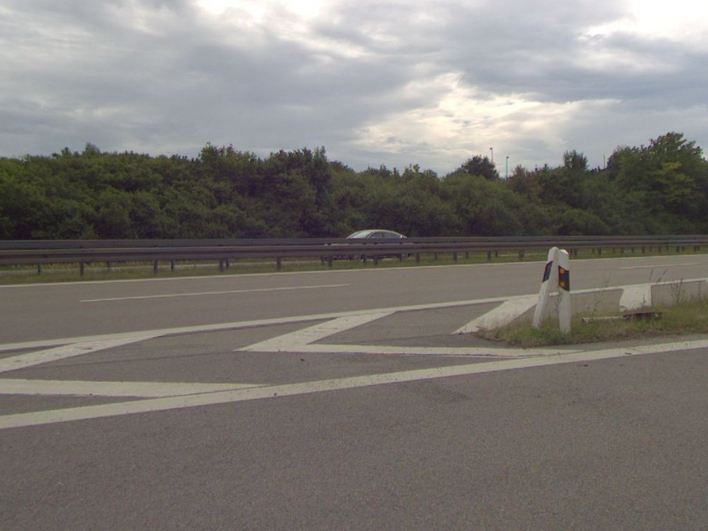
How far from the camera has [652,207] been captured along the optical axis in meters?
80.3

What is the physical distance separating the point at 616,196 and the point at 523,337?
71040 mm

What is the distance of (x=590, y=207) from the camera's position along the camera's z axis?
7159cm

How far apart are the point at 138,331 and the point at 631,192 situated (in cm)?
7667

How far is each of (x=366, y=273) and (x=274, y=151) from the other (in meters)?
34.5

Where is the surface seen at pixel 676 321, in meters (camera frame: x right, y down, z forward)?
(4.24, 0.69, 9.81)

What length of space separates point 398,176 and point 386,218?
602 inches

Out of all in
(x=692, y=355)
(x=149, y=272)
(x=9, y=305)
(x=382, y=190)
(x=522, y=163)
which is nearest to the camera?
(x=692, y=355)

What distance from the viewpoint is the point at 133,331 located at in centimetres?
843

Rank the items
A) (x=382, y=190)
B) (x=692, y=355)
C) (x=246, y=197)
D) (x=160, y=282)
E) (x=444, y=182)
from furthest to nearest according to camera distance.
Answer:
(x=444, y=182), (x=382, y=190), (x=246, y=197), (x=160, y=282), (x=692, y=355)

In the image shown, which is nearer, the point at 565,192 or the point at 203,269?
the point at 203,269

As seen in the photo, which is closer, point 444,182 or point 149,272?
point 149,272

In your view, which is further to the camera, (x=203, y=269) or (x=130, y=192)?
(x=130, y=192)

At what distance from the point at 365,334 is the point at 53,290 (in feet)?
23.1

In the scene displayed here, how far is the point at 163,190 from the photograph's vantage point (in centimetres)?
3961

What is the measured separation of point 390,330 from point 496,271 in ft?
33.4

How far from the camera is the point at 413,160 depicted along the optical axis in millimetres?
66717

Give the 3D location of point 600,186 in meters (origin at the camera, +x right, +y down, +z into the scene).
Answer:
(25.39, -7.97, 75.09)

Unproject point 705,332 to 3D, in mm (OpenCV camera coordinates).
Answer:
(4313, 783, 9184)

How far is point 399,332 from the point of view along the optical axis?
8.80m

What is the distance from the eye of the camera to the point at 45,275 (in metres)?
15.8

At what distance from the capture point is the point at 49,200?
1325 inches

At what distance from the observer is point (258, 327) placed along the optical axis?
9029mm
